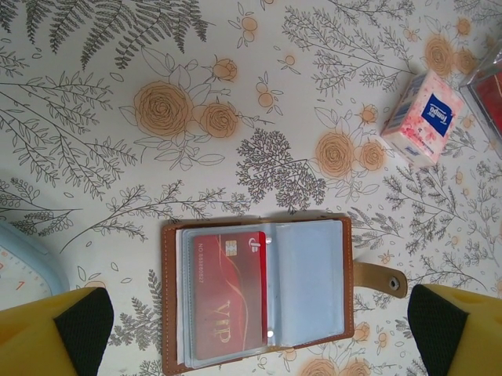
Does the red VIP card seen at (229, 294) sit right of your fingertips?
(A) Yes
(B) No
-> B
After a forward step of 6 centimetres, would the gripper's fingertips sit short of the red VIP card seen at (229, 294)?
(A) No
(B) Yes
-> B
